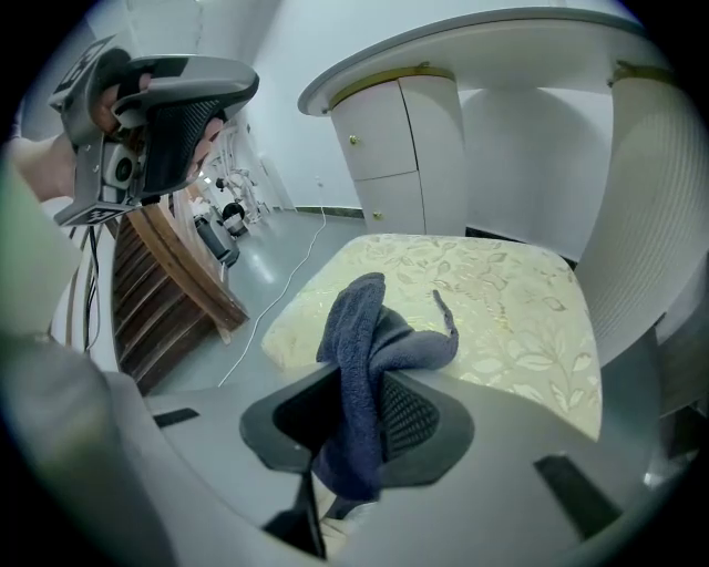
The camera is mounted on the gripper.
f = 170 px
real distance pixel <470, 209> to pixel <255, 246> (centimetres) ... 228.8
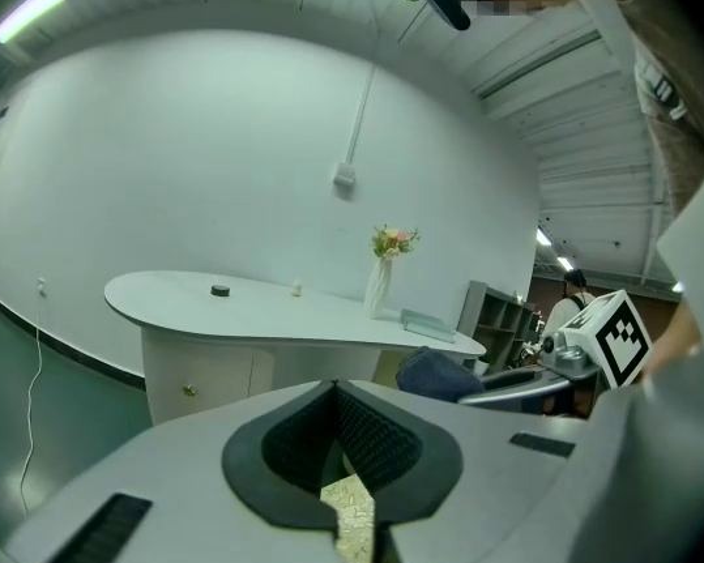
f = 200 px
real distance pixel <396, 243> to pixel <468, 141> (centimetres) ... 125.6
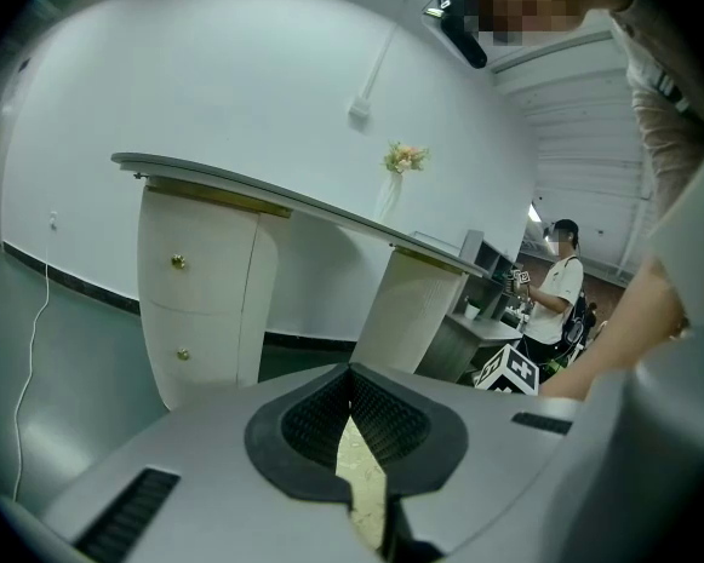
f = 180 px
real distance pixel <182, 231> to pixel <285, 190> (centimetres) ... 20.1
